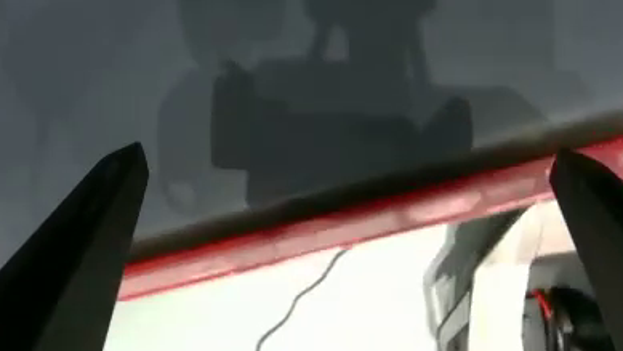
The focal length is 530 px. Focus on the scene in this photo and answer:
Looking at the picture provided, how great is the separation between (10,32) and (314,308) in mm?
968

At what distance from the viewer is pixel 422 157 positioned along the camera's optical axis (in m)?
0.183

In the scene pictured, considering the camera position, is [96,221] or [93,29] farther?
[93,29]

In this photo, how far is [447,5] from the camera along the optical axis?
0.580 feet

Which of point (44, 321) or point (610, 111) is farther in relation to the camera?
point (610, 111)

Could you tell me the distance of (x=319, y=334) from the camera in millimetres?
1109

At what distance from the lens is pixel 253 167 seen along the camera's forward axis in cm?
19.2

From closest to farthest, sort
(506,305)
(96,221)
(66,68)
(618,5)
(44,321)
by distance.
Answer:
(44,321) < (96,221) < (618,5) < (66,68) < (506,305)

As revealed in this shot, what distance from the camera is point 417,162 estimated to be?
0.184 metres

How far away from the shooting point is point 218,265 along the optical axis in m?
0.199

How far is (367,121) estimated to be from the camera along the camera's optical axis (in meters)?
0.184

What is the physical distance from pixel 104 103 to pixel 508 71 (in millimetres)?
145

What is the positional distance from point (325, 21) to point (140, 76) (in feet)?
0.233

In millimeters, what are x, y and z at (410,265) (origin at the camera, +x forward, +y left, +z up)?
(1041, -198, -180)

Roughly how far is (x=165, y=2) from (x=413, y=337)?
1.011 meters

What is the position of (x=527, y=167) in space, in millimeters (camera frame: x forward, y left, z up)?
(181, -75, 3)

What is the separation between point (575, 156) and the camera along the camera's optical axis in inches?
4.92

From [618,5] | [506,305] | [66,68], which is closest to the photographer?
[618,5]

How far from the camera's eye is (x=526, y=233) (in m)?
0.867

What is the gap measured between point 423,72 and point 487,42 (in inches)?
0.90

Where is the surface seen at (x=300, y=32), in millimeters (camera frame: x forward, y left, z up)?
(185, 4, 49)

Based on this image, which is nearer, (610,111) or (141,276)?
(610,111)
